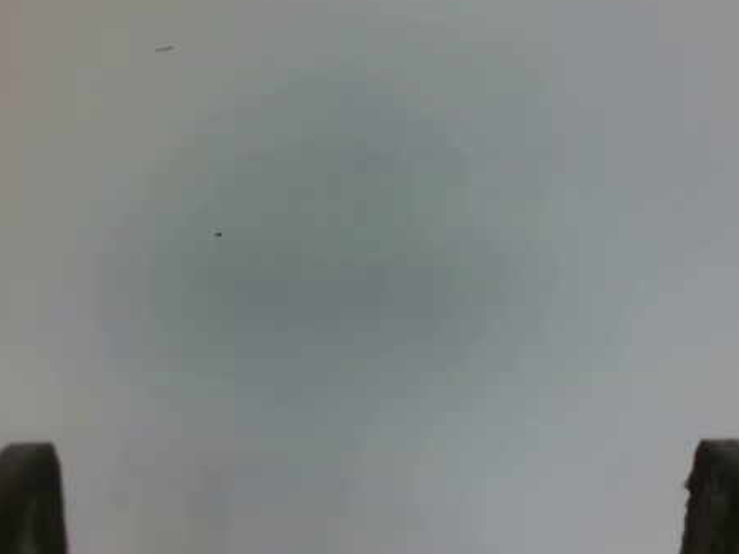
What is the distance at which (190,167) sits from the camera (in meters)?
0.467

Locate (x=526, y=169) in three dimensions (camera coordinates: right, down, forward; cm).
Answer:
(7.3, -5.0, 46.8)

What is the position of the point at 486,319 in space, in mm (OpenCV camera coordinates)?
(49, 18, 422)

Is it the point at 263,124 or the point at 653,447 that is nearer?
the point at 653,447

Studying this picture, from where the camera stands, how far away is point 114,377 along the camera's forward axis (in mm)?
406

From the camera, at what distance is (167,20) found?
52.2cm

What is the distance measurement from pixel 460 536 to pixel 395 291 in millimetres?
109

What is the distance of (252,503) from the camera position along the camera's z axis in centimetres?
37.7

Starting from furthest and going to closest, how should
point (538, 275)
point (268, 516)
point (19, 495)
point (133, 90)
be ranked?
point (133, 90) → point (538, 275) → point (268, 516) → point (19, 495)

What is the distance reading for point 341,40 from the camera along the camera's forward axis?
51.5 centimetres

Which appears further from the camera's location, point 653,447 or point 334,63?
point 334,63

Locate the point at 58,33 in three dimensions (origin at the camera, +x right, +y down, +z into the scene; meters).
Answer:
(-0.162, -0.127, 0.516)

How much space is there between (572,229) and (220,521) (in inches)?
7.87

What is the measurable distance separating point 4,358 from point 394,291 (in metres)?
0.165

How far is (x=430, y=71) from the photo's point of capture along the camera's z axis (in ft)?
1.648

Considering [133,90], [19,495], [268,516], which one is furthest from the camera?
[133,90]

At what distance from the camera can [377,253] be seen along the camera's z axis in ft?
1.446

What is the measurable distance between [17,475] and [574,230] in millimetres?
369

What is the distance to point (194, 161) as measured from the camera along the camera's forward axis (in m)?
0.469

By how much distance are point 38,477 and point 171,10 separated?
0.453 metres

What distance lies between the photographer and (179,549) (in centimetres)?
36.7

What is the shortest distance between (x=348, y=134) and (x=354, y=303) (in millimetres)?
96

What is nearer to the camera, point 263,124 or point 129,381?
point 129,381
